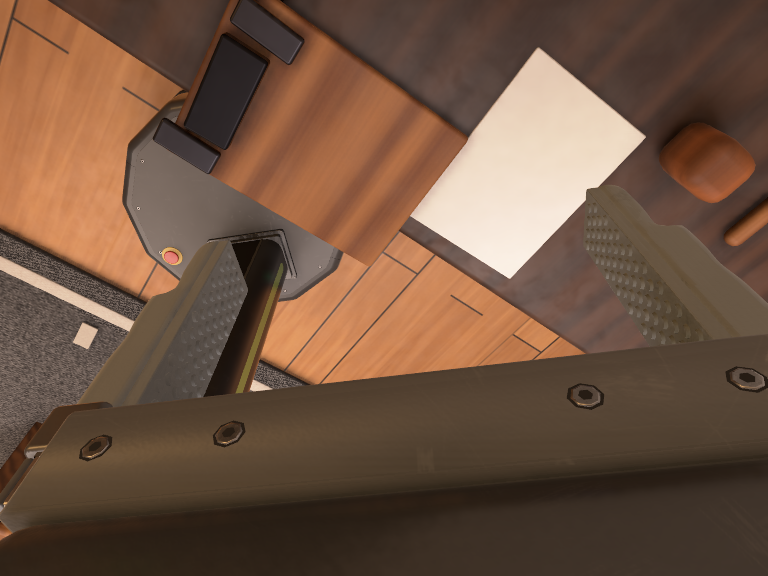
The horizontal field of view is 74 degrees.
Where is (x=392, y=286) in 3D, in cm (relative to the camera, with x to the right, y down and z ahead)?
(2.6, -0.5, 155.5)

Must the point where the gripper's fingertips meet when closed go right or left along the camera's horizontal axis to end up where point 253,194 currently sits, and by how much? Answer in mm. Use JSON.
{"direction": "left", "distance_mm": 129}

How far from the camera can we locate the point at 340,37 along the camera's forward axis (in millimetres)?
410

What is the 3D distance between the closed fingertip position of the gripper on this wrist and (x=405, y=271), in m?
1.364

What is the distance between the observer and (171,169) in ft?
3.562

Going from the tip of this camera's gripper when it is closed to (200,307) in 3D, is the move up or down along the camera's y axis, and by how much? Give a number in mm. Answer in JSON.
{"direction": "down", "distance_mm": 20}

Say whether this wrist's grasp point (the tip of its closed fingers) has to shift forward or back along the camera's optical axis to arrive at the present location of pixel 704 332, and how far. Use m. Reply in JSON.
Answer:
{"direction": "back", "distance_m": 0.068}

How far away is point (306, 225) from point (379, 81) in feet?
0.490

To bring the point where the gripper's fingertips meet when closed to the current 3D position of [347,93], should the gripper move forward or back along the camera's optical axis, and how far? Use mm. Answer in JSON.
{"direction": "forward", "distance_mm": 261}

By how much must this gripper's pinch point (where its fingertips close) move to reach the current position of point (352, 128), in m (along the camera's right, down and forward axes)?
(-0.034, -0.123, 0.277)

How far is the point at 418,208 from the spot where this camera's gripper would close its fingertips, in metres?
0.332

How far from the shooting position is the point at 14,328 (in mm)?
1628

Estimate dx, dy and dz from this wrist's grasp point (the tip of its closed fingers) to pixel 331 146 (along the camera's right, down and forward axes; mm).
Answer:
(-53, -110, 286)

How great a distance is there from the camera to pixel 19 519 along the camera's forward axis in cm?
6.8

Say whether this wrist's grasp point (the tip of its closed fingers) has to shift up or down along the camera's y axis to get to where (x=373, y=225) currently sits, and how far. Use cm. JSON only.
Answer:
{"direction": "up", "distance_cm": 4.6}

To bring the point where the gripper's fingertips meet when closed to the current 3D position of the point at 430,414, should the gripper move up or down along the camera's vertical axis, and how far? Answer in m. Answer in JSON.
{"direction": "down", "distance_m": 0.032}

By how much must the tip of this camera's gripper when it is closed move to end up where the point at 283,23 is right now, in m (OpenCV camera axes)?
(-0.084, -0.188, 0.228)

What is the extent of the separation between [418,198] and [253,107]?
0.540ft

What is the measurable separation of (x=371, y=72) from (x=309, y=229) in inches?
6.12

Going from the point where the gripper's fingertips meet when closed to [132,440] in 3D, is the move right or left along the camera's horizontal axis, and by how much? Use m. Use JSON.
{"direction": "left", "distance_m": 0.045}
